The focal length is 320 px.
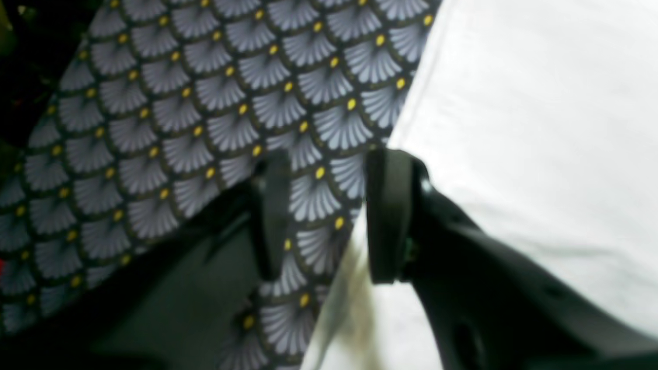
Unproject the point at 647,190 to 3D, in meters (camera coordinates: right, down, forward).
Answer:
(0.142, 0.002, 0.137)

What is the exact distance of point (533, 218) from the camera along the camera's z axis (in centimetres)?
14.3

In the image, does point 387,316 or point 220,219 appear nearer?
point 220,219

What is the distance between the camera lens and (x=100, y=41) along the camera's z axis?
0.206 m

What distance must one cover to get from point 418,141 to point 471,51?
57 mm

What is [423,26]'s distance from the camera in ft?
0.568

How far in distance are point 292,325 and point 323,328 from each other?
0.048ft

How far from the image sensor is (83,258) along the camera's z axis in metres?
0.175

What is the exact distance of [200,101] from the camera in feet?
0.613

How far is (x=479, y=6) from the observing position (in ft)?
0.559

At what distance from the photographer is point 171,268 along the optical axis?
63mm

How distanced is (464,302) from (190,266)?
0.061 meters

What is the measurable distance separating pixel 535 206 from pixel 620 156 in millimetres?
45

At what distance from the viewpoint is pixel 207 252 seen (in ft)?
0.238

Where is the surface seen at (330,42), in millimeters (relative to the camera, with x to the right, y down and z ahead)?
(1, -80, 180)

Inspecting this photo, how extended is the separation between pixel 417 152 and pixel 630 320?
0.371 feet

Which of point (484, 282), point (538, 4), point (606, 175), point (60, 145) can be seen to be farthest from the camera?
point (60, 145)

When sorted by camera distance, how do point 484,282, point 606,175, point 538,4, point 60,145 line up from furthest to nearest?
point 60,145
point 538,4
point 606,175
point 484,282

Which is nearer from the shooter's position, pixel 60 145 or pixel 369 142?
pixel 369 142

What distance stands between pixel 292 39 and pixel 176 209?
0.116m

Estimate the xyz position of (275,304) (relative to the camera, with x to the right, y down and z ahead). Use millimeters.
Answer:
(-26, 58, 152)

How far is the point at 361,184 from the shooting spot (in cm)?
16.0
